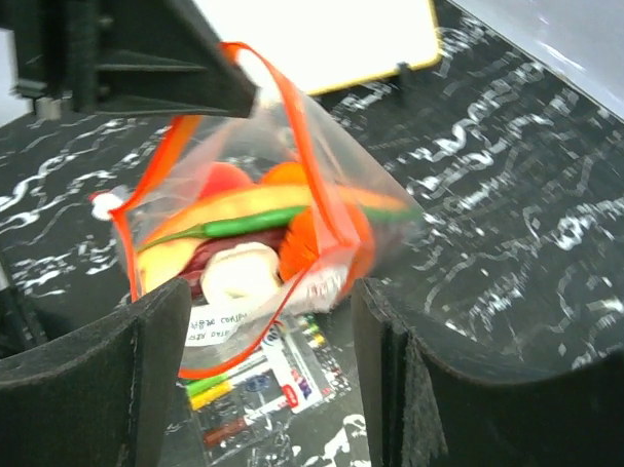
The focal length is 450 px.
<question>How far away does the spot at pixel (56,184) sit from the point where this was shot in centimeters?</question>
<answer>53.5 centimeters</answer>
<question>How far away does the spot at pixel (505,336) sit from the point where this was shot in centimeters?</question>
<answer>45.0 centimeters</answer>
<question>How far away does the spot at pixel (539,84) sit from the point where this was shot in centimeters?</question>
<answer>60.0 centimeters</answer>
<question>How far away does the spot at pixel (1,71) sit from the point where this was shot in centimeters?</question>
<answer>56.1 centimeters</answer>
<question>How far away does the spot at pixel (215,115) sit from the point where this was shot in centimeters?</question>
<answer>22.5 centimeters</answer>
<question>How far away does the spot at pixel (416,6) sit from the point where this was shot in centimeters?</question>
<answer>57.2 centimeters</answer>
